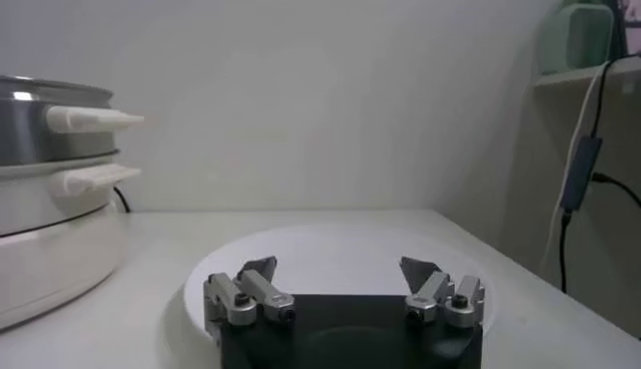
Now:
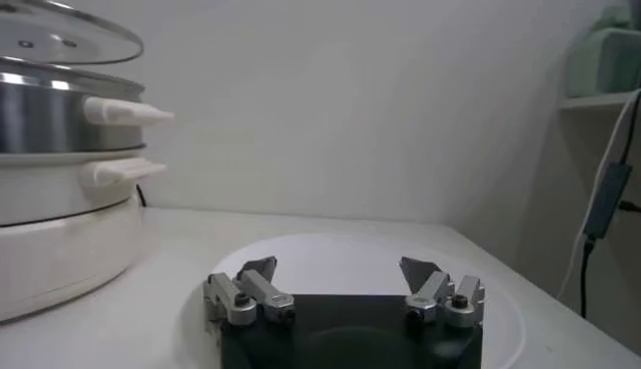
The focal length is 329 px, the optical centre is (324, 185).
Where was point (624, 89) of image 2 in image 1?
[592, 64]
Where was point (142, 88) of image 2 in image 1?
[110, 94]
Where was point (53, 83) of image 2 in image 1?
[15, 95]
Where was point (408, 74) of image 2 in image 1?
[382, 62]
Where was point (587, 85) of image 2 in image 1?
[558, 61]
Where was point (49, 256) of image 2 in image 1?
[24, 268]
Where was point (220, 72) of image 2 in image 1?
[194, 72]
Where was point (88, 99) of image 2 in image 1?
[50, 109]
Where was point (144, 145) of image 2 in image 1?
[117, 151]
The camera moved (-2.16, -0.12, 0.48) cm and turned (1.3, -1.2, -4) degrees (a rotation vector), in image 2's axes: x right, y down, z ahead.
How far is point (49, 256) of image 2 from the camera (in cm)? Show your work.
In image 1: (24, 268)
Lens distortion: small
Corrected for the turn = (24, 268) rotated by (-1.3, 1.2, 4) degrees = (30, 254)
Parallax in x = 30 − 49 = -19 px
Pixels from centre = 30 − 324 = -294 px
Depth = (focal length × move right − pixels from centre × move ahead) ÷ parallax = (329 × (-2.16) − (-294) × 0.48) ÷ (-19) = (-710.64 − (-141.12)) ÷ (-19) = -569.52 ÷ (-19) = 30.0 cm
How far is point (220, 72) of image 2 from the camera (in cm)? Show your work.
In image 1: (194, 72)
Lens distortion: small
Corrected for the turn = (194, 72) rotated by (-1.3, 1.2, 4) degrees = (211, 73)
Parallax in x = 211 − 220 = -9 px, too small to triangulate
Depth ≈ 63.9 cm
